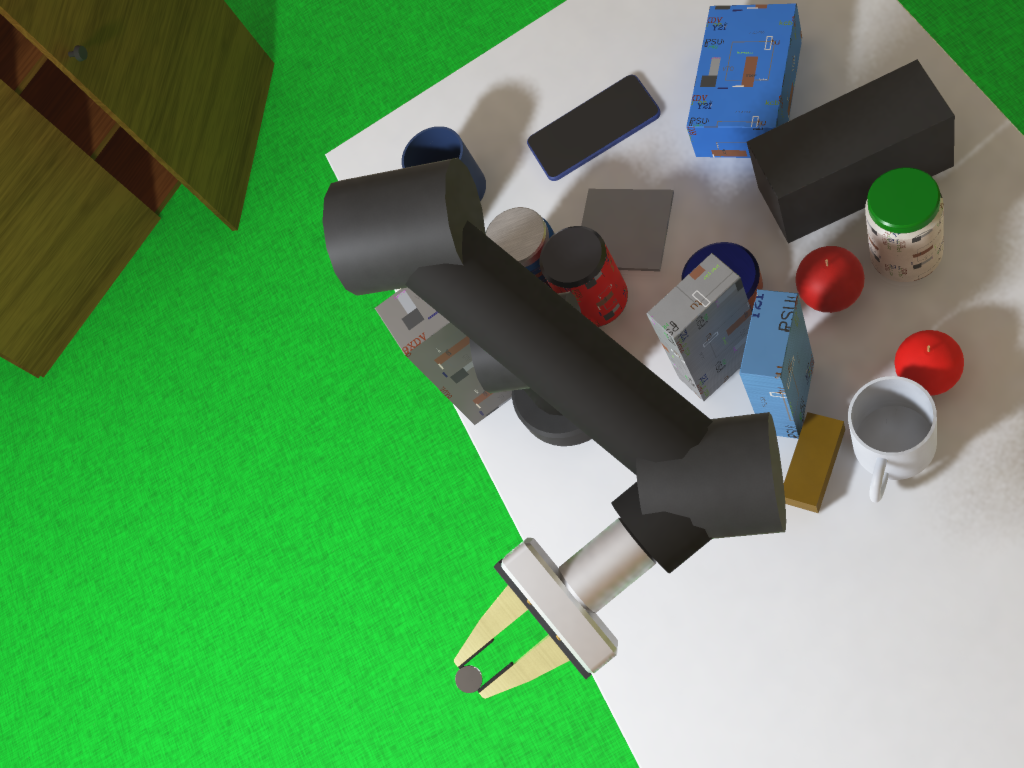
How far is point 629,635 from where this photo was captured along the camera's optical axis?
1222 mm

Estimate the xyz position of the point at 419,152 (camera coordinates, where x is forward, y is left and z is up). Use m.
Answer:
(1.465, 0.113, 0.282)

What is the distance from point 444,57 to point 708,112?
4.604ft

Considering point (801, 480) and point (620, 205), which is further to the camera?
point (620, 205)

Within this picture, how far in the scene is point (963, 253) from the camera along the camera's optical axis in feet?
4.14

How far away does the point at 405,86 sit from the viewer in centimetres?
264.4

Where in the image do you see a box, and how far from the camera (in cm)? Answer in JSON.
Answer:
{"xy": [704, 326], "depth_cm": 116.9}

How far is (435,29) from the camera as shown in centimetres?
267.9

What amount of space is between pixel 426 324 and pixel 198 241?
1.61 meters

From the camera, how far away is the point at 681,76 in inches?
57.37

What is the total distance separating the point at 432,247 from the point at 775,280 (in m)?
0.56

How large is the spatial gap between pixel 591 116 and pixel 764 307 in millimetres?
446

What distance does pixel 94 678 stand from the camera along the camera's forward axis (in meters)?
2.33

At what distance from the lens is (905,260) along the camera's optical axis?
4.005 ft

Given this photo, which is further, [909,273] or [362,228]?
[909,273]

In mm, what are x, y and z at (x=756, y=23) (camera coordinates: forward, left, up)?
(1374, -279, 411)

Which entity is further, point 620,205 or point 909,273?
point 620,205

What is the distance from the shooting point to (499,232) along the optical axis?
1.33 m
